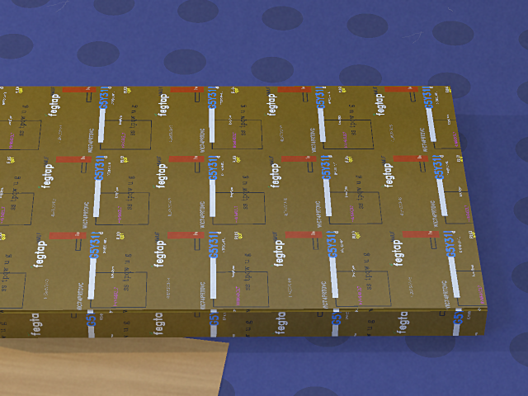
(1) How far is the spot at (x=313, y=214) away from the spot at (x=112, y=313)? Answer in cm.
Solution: roughly 11.4cm
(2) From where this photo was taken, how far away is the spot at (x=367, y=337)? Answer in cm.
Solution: roughly 83.9cm
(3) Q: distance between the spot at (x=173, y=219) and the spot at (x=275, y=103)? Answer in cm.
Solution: roughly 10.2cm
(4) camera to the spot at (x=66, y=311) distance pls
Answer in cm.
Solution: roughly 82.5cm
